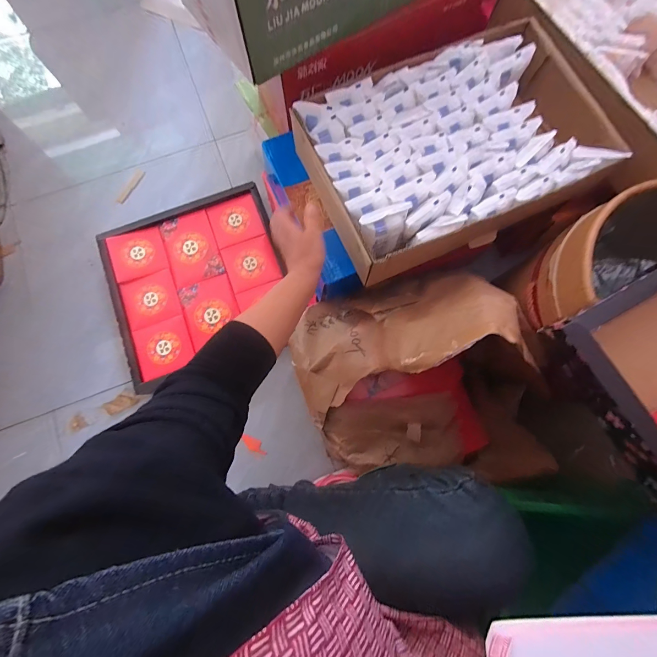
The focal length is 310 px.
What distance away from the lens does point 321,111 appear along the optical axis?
49.8cm

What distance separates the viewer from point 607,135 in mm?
492

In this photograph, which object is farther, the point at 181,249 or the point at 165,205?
the point at 165,205

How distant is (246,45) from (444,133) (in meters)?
0.32

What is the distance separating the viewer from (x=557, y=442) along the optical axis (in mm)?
529

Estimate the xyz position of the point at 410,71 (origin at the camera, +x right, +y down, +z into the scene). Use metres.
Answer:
(0.137, -0.429, 0.511)

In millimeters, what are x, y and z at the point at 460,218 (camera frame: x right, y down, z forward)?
(196, -163, 453)

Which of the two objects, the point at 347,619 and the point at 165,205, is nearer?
the point at 347,619

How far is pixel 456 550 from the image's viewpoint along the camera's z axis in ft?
1.09

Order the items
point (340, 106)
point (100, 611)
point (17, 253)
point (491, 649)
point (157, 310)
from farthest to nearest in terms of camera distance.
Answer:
point (17, 253), point (157, 310), point (340, 106), point (491, 649), point (100, 611)

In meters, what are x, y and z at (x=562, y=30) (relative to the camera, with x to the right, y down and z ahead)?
(0.402, -0.512, 0.527)

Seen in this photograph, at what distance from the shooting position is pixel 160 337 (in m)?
0.73

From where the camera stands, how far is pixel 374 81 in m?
0.51

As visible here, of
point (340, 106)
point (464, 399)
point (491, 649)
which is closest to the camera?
point (491, 649)

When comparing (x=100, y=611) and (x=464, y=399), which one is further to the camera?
(x=464, y=399)

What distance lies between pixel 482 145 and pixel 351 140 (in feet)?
0.69

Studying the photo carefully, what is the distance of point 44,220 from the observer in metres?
0.85

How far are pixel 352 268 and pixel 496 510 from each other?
392 mm

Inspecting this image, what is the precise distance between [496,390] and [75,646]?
0.67 meters

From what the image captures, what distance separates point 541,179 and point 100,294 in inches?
39.55

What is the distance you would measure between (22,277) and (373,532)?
111.4 centimetres

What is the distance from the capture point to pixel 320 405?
61.6 centimetres

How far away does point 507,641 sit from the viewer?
0.17m
